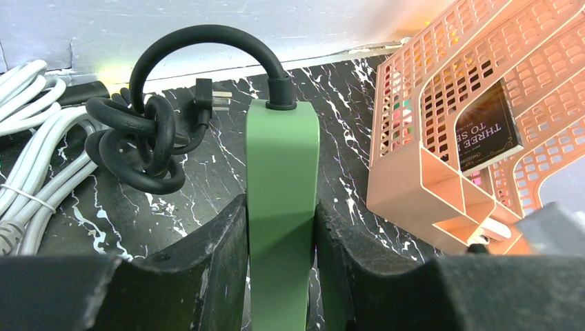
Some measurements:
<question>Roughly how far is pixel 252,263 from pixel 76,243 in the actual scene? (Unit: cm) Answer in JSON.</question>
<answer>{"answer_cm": 16.9}</answer>
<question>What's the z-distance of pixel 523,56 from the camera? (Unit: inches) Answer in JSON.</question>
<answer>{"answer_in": 15.9}</answer>
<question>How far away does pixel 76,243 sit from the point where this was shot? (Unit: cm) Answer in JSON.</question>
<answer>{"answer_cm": 22.3}</answer>
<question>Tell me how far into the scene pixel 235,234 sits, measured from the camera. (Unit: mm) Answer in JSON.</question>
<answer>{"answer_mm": 102}</answer>
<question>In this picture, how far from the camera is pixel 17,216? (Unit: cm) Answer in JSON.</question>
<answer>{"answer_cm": 19.0}</answer>
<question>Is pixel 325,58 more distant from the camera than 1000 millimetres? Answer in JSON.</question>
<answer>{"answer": false}</answer>
